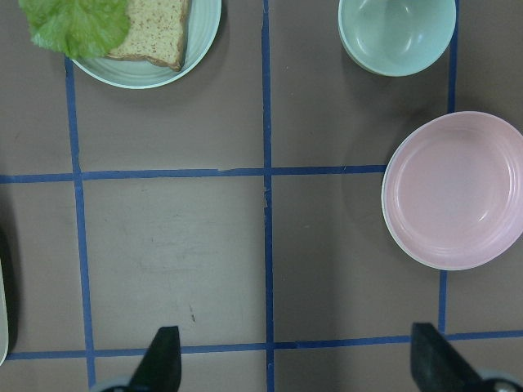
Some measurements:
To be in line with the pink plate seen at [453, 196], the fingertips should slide 236 mm to the right.
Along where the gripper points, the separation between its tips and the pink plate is 349 mm.
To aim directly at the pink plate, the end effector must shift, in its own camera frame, up.
